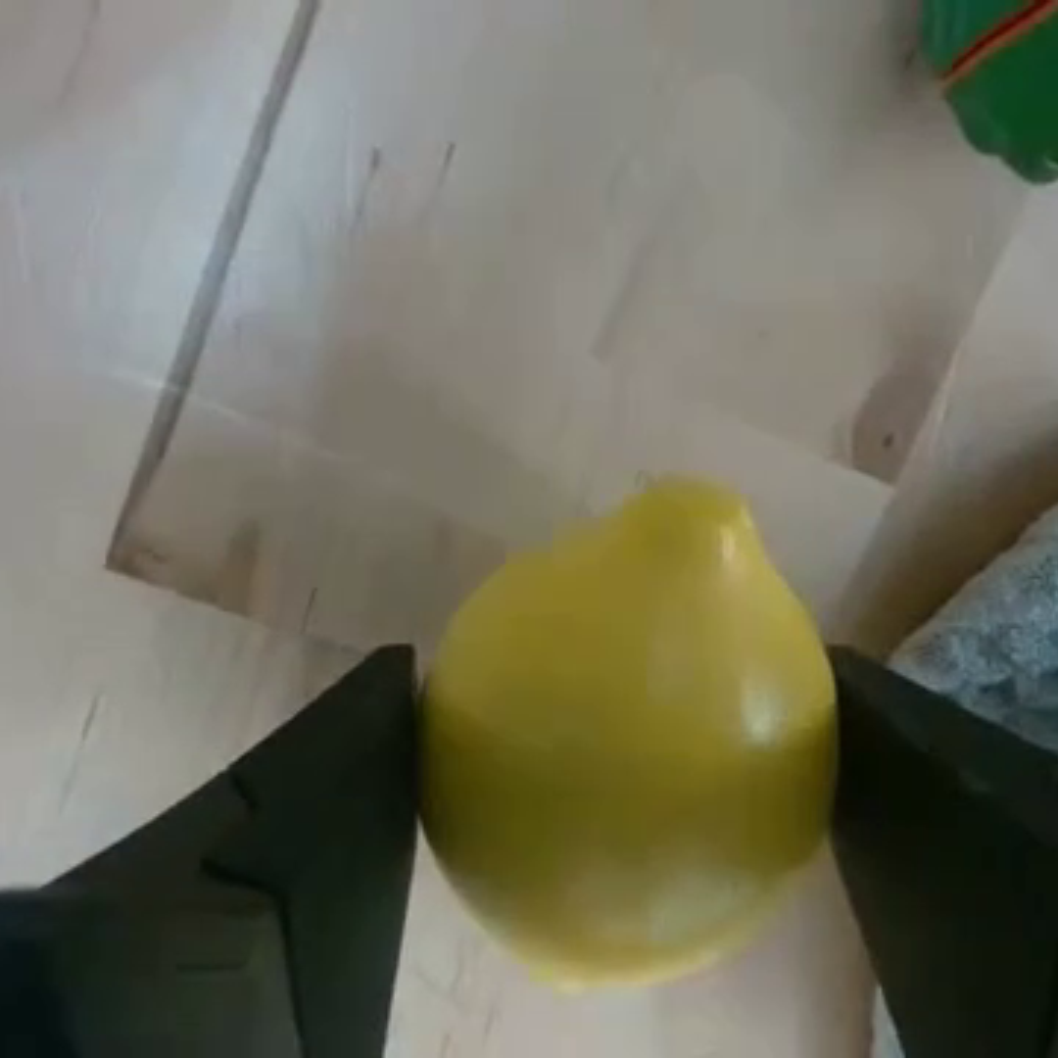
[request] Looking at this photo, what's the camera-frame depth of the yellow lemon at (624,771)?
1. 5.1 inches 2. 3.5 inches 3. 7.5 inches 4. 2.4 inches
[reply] 2. 3.5 inches
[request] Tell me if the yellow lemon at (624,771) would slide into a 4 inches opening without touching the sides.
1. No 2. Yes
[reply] 2. Yes
